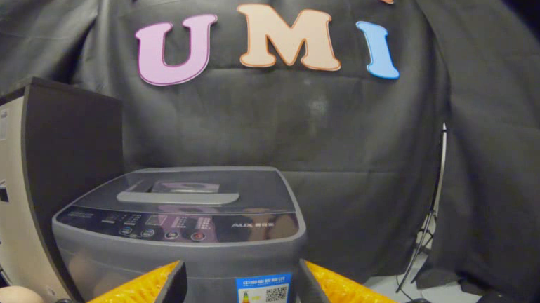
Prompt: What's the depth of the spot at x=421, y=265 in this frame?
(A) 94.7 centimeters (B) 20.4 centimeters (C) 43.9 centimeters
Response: A

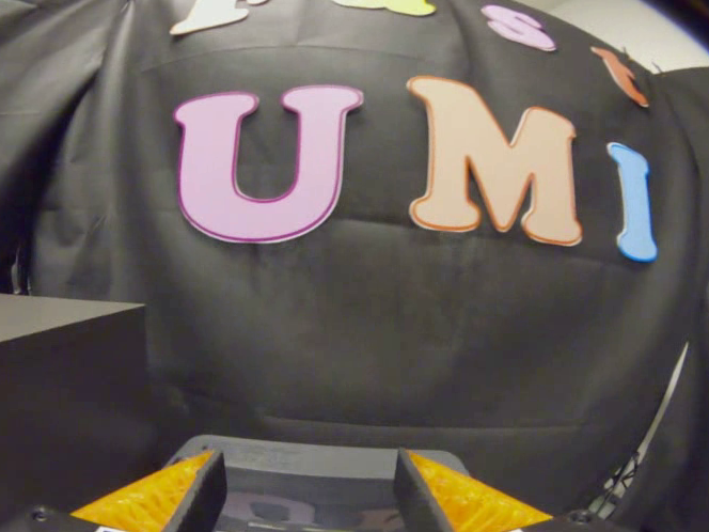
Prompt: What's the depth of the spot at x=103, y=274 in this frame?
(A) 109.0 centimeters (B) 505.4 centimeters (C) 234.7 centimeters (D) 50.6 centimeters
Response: D

